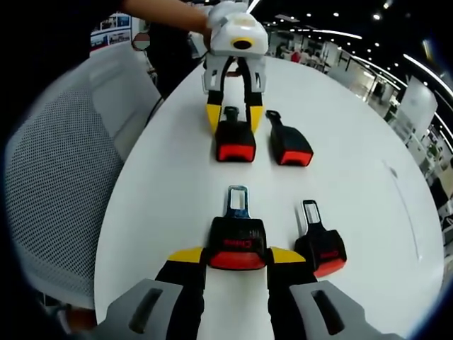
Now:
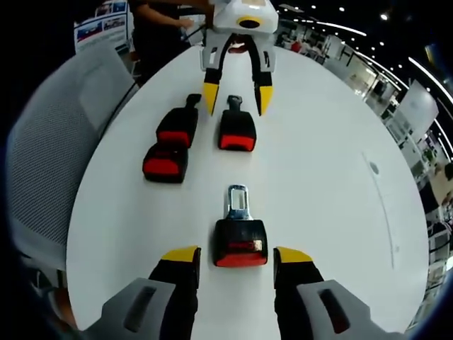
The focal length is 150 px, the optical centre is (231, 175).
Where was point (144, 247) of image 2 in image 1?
[217, 278]
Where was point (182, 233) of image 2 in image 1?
hidden
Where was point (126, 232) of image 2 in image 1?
hidden
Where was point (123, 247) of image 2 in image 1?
hidden
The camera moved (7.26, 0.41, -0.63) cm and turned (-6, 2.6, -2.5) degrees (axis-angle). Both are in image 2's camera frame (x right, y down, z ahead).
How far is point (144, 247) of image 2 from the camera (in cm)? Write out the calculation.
Same point in image 1: (217, 278)
Lens distortion: too large to triangulate
Estimated depth: about 13.1 cm
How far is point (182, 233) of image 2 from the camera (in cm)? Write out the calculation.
Same point in image 1: hidden, so can't triangulate
Estimated depth: about 14.7 cm
